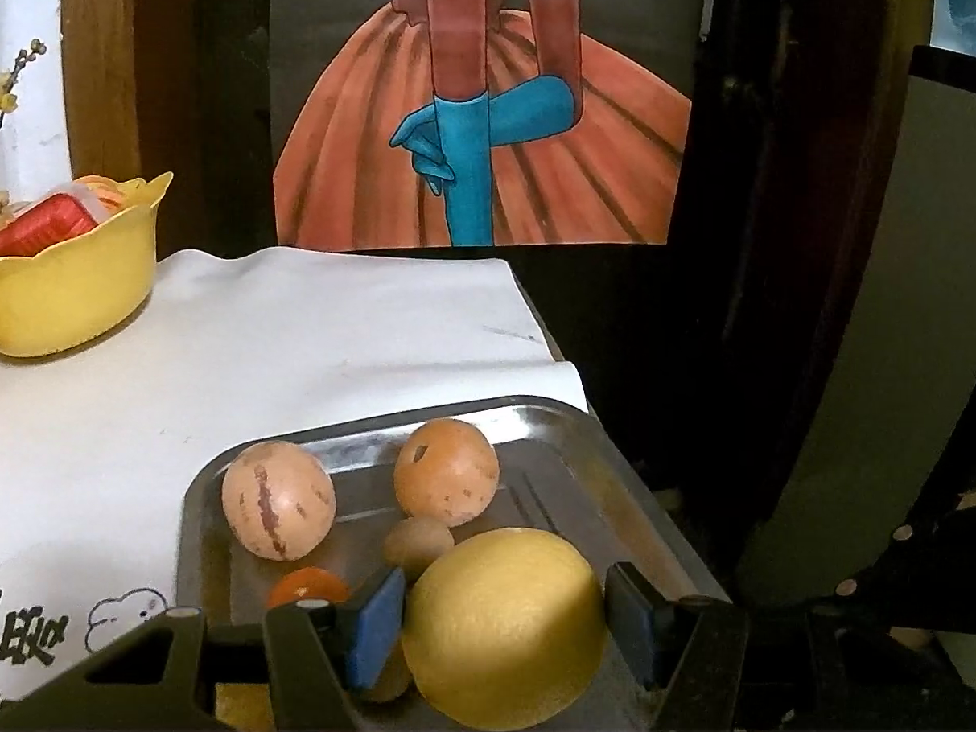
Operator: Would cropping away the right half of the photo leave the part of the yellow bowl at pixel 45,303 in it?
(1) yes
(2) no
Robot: (1)
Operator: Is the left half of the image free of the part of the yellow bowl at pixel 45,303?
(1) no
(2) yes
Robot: (1)
